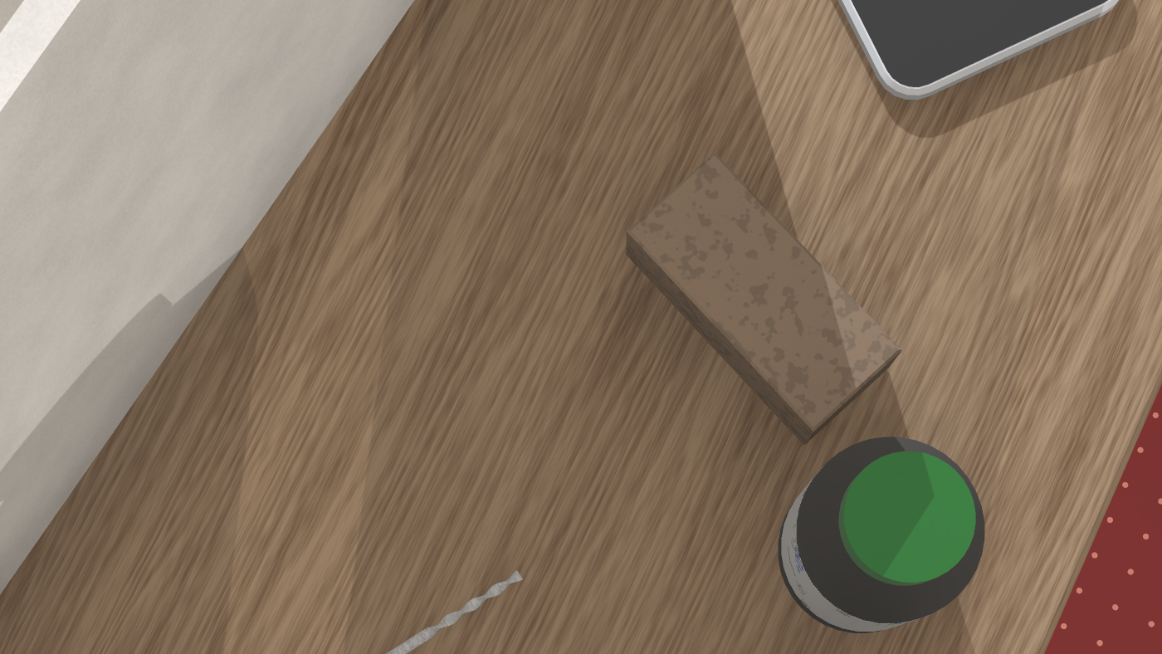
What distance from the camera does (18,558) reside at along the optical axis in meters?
0.654

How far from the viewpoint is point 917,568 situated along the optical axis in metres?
0.541

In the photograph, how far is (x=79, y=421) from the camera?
62.8cm

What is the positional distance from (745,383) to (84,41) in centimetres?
25.2

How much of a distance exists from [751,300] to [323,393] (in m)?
0.125

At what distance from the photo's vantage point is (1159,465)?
54.58 inches

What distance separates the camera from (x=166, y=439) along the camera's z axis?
66.5 centimetres

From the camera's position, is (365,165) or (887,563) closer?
(887,563)

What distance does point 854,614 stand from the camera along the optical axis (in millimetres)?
579

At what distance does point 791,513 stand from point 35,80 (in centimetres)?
24.7

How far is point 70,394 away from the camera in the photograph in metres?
0.606

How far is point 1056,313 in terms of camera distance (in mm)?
667

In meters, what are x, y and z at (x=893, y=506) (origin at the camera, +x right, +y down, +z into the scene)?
(0.071, 0.041, 0.543)

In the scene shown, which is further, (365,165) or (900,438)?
(365,165)

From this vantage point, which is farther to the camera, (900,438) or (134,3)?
(900,438)

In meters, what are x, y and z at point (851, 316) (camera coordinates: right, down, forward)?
(0.072, -0.003, 0.633)

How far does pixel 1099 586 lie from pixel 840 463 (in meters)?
0.843
